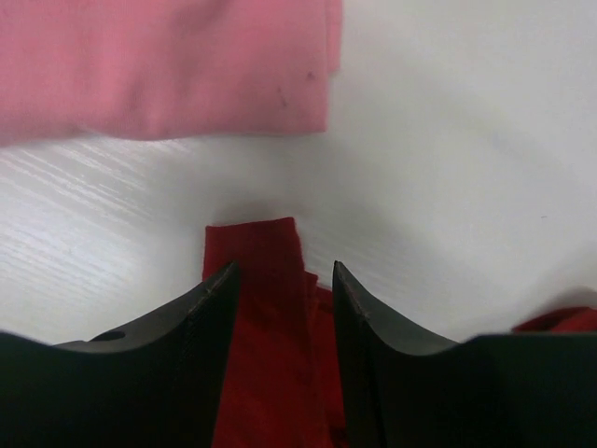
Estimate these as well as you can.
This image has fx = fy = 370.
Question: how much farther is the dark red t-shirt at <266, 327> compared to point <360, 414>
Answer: From the camera, the dark red t-shirt at <266, 327> is more distant than point <360, 414> by 9.8 cm.

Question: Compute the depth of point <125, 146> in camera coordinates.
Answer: Seen from the camera, point <125, 146> lies at a depth of 14.5 cm.

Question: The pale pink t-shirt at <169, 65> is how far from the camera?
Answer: The depth of the pale pink t-shirt at <169, 65> is 11.5 cm.

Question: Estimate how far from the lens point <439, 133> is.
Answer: Measured from the camera, point <439, 133> is 17.1 cm away.

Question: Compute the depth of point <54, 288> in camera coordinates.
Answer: By my estimate, point <54, 288> is 15.6 cm from the camera.

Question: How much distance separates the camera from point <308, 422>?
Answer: From the lens, point <308, 422> is about 18.7 cm away.

